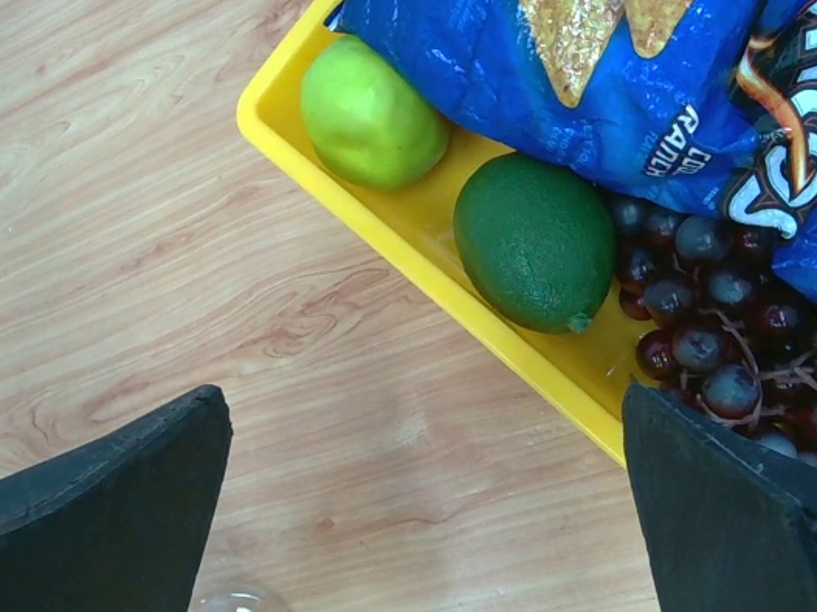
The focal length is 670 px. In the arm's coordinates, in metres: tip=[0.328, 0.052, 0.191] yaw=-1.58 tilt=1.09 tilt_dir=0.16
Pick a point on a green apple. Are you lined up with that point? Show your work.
Green apple: at (380, 135)
Going straight down, the gripper lands at: (534, 427)
Gap right in the picture ≈ -0.052 m
Gap up in the picture ≈ 0.126 m
Picture right, in the arm's axes = (cos(yaw), sin(yaw)) = (cos(-1.58), sin(-1.58)) = (-0.009, -1.000)
Picture up, in the arm's axes = (-sin(yaw), cos(yaw)) = (1.000, -0.009)
Move = gap right × picture right + gap up × picture up = -0.052 × (-0.009, -1.000) + 0.126 × (1.000, -0.009) = (0.126, 0.051) m
Goal = tip + move = (0.328, 0.052) + (0.126, 0.051) = (0.454, 0.103) m
Distance to move = √(0.126² + 0.051²) = 0.136 m
Lined up (within 0.02 m)? 0.136 ≥ 0.02, so no
